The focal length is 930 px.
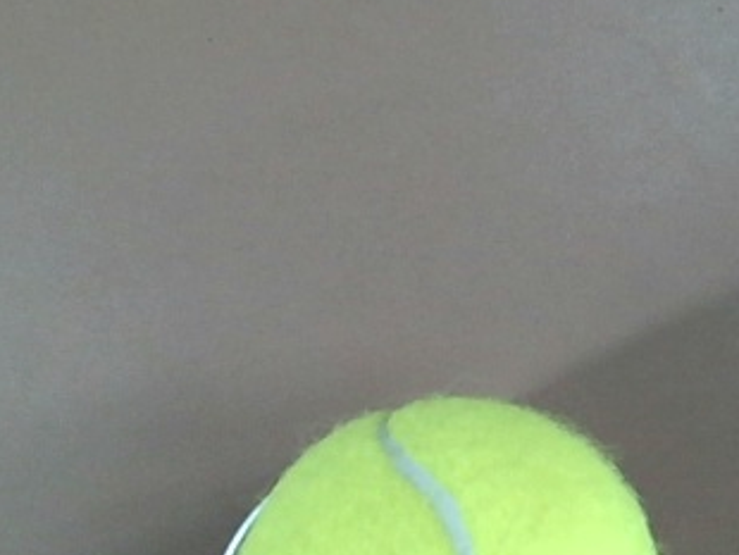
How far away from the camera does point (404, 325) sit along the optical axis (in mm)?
365

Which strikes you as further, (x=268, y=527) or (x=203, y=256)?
(x=203, y=256)

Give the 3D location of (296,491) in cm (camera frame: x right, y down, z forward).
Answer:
(-1.1, 3.2, 14.1)

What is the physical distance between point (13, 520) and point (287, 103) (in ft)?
0.64

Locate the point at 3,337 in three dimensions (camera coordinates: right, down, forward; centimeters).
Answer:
(-13.9, 2.4, 38.2)

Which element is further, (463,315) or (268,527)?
(463,315)

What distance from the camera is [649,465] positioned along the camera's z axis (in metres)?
0.35

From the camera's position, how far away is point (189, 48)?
1.216 feet

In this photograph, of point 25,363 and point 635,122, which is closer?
point 635,122

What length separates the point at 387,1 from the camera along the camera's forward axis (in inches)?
14.17

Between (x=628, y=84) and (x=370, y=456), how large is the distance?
25.6 centimetres

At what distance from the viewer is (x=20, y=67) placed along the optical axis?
0.38m

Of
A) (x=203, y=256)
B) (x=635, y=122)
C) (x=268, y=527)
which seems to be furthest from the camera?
(x=203, y=256)

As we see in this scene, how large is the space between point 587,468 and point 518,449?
11 mm

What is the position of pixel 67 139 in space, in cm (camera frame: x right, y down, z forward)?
(-11.4, -5.3, 37.7)

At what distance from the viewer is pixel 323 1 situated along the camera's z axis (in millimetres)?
363

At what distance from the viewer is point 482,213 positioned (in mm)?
359

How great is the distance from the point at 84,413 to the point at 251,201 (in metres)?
0.11

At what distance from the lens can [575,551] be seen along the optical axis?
0.401ft

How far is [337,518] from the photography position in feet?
0.43

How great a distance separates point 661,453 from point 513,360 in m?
0.07

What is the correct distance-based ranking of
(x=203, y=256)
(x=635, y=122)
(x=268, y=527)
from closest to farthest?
(x=268, y=527) < (x=635, y=122) < (x=203, y=256)

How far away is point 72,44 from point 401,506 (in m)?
0.30
